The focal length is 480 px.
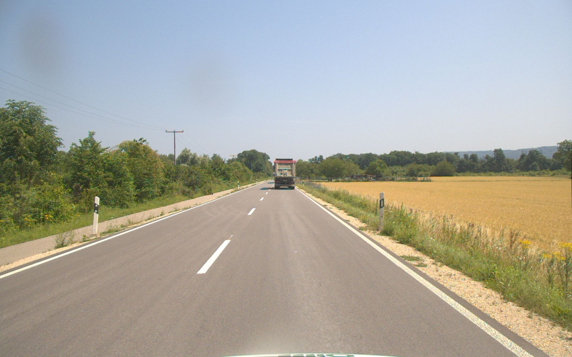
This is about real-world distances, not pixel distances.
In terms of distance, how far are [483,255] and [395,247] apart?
192cm

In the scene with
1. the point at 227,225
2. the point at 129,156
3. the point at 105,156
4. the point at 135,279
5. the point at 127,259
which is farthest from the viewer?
the point at 129,156

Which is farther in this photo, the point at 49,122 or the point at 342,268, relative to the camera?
the point at 49,122

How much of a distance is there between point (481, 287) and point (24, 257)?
33.8 ft

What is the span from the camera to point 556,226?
2049 centimetres

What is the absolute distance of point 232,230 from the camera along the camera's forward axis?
46.5 feet

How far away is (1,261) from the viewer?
11.4m

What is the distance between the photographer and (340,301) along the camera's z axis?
19.7ft

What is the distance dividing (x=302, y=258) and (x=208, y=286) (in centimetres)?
274

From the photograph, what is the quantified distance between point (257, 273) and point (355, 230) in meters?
6.73

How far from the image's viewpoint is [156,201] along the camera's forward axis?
31.6 meters

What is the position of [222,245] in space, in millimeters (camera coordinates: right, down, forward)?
(-1534, 1487, 10756)

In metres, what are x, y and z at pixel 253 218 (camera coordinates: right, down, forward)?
(-1.37, 1.51, 17.90)

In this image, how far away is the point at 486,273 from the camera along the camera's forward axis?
7887 millimetres

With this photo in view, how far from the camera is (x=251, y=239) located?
11766mm

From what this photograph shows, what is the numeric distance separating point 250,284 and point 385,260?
10.3 feet

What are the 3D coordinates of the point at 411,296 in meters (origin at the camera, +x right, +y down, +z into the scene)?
(1.58, 1.52, 6.33)

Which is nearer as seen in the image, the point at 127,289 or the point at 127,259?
the point at 127,289

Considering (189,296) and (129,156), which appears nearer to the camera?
(189,296)

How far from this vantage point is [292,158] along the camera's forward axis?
220 ft

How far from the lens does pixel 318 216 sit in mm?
19152

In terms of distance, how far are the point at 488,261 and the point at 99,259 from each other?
7847mm

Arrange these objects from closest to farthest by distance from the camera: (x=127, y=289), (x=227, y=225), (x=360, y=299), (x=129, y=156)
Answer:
(x=360, y=299)
(x=127, y=289)
(x=227, y=225)
(x=129, y=156)
